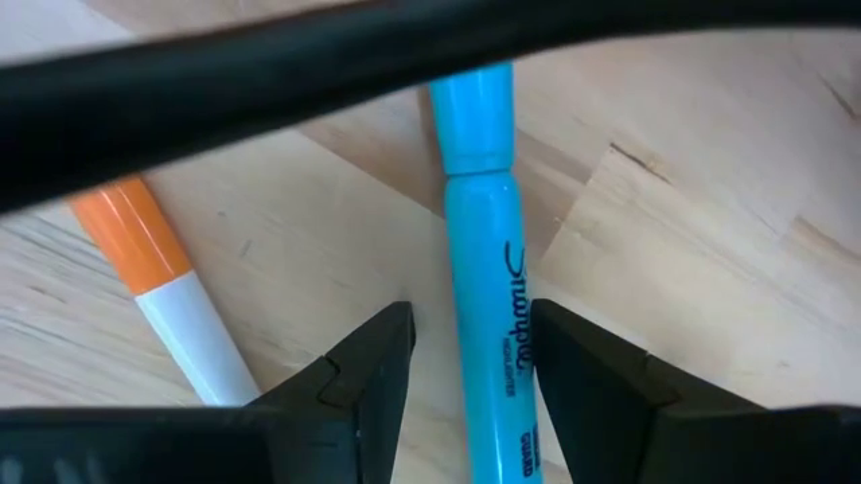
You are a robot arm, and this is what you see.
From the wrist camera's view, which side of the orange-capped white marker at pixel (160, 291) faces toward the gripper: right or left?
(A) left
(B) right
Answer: B
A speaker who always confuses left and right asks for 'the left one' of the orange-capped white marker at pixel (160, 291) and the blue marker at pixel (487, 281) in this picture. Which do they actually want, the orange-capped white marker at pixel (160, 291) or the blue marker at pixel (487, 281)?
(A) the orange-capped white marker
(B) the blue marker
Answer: B
